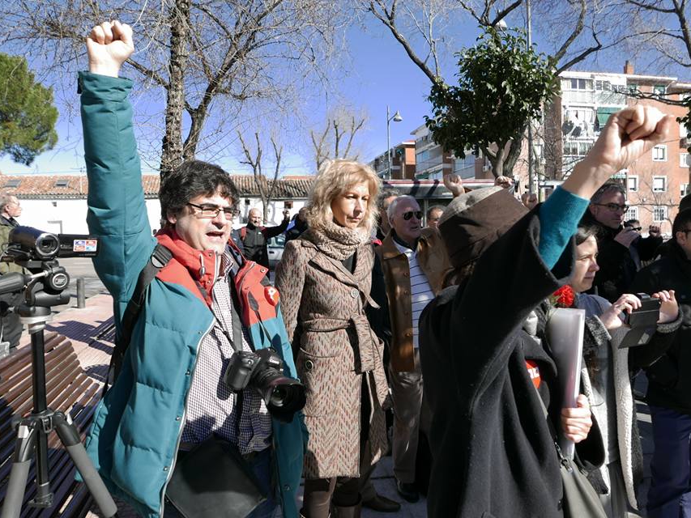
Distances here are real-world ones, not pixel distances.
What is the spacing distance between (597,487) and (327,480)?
3.91 feet

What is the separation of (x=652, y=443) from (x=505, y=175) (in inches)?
148

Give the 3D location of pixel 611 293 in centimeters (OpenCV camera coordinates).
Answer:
(191, 25, 377)

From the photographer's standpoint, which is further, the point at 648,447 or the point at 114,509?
the point at 648,447

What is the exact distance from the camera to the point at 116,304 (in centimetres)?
182

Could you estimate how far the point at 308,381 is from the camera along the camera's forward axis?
2.56 m

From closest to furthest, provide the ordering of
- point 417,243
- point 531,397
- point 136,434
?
point 531,397, point 136,434, point 417,243

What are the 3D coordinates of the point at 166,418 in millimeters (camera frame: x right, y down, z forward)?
(-559, 500, 1679)

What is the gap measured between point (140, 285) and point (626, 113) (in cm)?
150

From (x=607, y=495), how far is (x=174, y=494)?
1617 millimetres

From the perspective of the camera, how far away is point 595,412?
1933 millimetres

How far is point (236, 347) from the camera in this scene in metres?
1.95

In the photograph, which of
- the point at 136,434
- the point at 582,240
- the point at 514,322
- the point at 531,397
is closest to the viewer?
the point at 514,322

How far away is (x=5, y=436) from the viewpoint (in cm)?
284

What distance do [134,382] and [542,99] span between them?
199 inches

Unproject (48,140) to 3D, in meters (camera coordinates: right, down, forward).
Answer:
(-13.13, -5.25, 23.87)

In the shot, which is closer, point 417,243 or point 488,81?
point 417,243

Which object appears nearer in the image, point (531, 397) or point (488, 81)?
point (531, 397)

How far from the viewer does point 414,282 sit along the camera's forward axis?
348cm

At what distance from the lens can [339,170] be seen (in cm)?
290

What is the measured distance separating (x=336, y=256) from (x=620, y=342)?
4.45 feet

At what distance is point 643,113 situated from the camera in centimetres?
97

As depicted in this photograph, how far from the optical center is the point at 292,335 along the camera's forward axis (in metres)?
2.62
